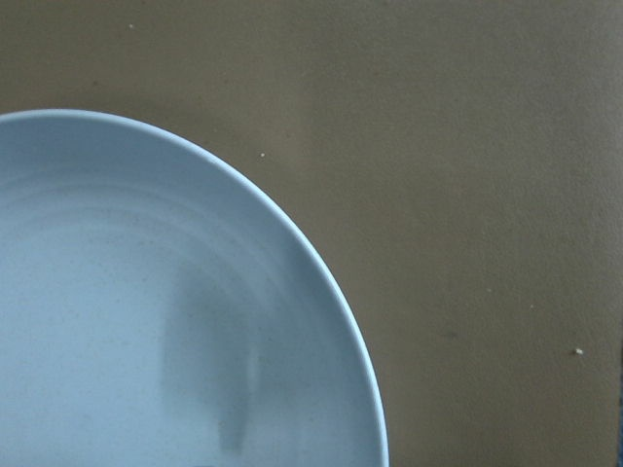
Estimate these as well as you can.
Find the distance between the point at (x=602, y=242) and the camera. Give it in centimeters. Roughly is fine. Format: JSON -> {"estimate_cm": 15}
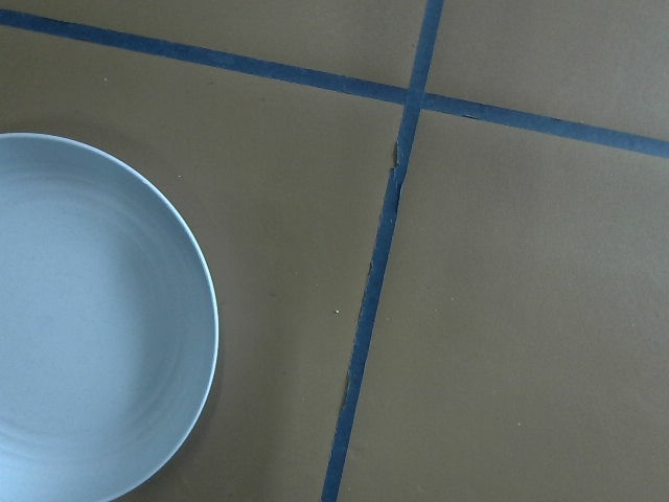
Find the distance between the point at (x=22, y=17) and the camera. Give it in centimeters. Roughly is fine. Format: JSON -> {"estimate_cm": 30}
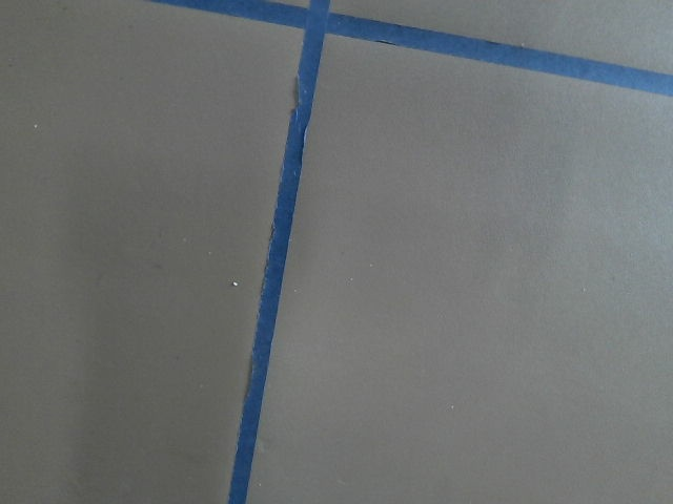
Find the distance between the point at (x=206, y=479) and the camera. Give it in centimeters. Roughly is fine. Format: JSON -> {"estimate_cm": 28}
